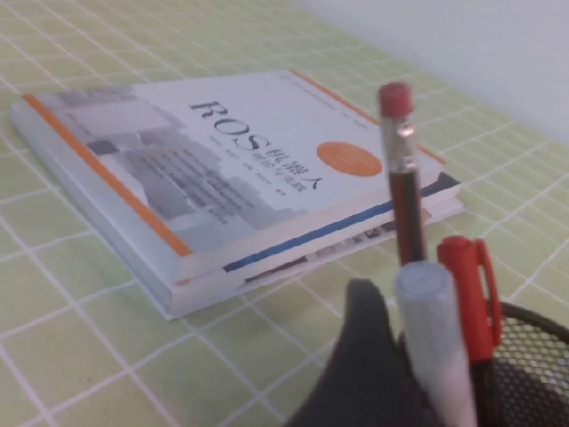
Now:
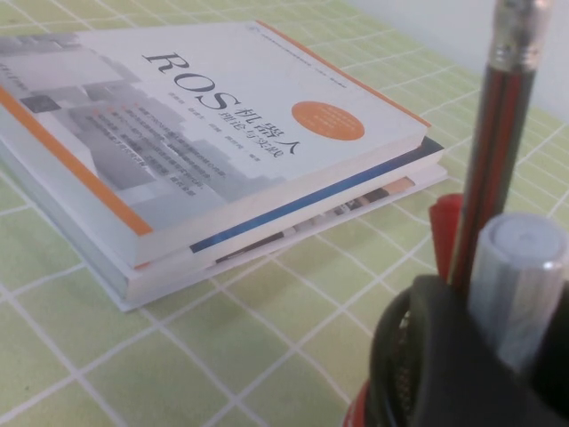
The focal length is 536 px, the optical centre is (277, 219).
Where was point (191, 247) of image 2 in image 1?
[224, 268]
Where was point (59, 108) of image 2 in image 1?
[118, 151]
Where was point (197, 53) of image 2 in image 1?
[235, 101]
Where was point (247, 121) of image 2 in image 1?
[276, 160]
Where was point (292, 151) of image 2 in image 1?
[314, 186]
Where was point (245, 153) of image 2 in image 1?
[273, 188]
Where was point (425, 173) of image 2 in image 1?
[441, 206]
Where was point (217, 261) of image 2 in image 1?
[247, 281]
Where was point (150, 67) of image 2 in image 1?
[194, 114]
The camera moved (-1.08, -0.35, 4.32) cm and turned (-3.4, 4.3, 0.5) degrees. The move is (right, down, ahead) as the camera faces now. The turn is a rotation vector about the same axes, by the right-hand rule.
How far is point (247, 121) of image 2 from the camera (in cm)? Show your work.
In image 1: (276, 160)
Lens distortion: small
Without the rotation = (276, 160) rotated by (3.4, -4.3, -0.5) degrees = (235, 128)
Disparity in x = 235 - 247 = -12 px
Pixels from centre = 235 - 277 = -42 px
Depth = (focal length * move right - pixels from centre * move ahead) / disparity = (536 * (-1.08) - (-42) * 4.32) / (-12) = (-578.88 - (-181.44)) / (-12) = -397.44 / (-12) = 33.1 cm
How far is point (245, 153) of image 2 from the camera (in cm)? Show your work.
In image 1: (273, 188)
Lens distortion: small
Without the rotation = (273, 188) rotated by (3.4, -4.3, -0.5) degrees = (232, 156)
Disparity in x = 232 - 245 = -13 px
Pixels from centre = 232 - 277 = -45 px
Depth = (focal length * move right - pixels from centre * move ahead) / disparity = (536 * (-1.08) - (-45) * 4.32) / (-13) = (-578.88 - (-194.4)) / (-13) = -384.48 / (-13) = 29.6 cm
